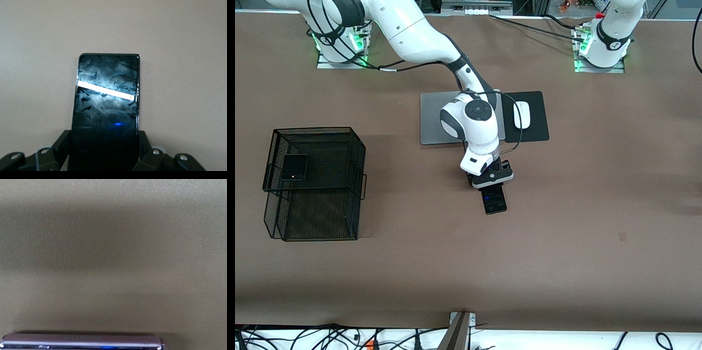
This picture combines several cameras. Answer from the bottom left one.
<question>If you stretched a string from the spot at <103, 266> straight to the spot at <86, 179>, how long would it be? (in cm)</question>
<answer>3.6 centimeters</answer>
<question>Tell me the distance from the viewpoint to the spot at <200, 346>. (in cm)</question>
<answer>13.3 centimeters</answer>
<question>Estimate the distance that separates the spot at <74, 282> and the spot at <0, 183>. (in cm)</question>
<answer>5.0 centimeters</answer>
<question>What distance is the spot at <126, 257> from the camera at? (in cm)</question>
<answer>12.5 centimeters</answer>
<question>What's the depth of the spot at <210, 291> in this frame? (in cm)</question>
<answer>12.7 centimeters</answer>
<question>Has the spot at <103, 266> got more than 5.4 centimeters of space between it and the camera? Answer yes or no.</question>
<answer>Yes</answer>
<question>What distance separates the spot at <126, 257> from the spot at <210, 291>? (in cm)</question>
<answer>3.9 centimeters</answer>
